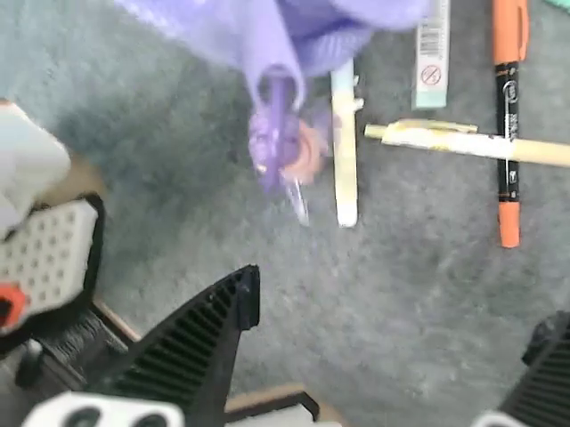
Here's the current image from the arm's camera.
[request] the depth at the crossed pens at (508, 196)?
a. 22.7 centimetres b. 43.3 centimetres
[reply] a.
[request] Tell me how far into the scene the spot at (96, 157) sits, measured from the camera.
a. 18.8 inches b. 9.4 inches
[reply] b.
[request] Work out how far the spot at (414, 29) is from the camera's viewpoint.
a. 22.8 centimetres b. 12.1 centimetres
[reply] a.
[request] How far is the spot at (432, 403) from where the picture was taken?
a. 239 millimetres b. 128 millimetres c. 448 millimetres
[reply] a.
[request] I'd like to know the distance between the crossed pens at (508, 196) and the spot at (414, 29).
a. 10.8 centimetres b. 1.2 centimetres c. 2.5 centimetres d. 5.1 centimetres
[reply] a.
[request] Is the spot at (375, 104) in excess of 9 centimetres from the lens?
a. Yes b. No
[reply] a.
